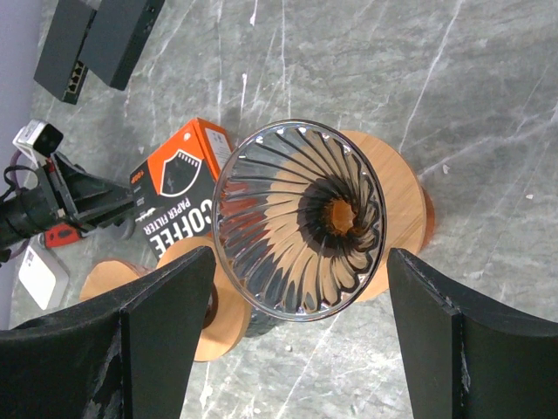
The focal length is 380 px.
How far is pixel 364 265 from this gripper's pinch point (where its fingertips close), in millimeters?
56

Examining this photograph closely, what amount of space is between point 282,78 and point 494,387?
0.44m

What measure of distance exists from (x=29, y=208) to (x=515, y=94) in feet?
1.84

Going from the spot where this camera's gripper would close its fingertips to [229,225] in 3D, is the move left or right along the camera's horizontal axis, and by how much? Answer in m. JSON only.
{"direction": "left", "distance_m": 0.037}

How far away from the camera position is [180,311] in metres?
0.12

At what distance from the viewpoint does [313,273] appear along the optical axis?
0.23 meters

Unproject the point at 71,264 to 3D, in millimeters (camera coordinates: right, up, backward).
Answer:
(-350, -93, -677)

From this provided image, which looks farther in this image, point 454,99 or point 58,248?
point 58,248

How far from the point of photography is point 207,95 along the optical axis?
0.52m

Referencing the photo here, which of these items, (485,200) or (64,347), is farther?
(485,200)

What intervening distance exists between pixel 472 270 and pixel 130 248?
1.574 ft

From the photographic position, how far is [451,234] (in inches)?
13.74

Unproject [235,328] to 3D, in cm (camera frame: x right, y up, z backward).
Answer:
(-3.8, -10.8, -35.0)

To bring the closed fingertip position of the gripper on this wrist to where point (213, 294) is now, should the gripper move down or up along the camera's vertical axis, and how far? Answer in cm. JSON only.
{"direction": "down", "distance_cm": 6.2}

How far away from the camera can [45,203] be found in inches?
19.68

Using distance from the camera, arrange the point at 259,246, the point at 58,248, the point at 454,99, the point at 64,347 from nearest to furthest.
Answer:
the point at 64,347
the point at 259,246
the point at 454,99
the point at 58,248

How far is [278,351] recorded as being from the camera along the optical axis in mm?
452

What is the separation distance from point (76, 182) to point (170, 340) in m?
0.48

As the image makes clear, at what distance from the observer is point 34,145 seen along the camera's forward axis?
1.705 feet

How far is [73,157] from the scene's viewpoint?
681 mm

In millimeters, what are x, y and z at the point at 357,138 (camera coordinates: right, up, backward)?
(54, 48, -254)

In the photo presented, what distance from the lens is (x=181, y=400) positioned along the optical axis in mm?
120

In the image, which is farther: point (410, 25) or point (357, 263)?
point (410, 25)

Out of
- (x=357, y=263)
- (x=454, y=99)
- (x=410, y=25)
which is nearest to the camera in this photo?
(x=357, y=263)

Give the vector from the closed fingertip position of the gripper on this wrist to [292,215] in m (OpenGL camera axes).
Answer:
(0.001, 0.014, -0.106)

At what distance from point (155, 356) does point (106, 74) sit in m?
0.60

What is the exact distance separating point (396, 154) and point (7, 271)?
32.53 inches
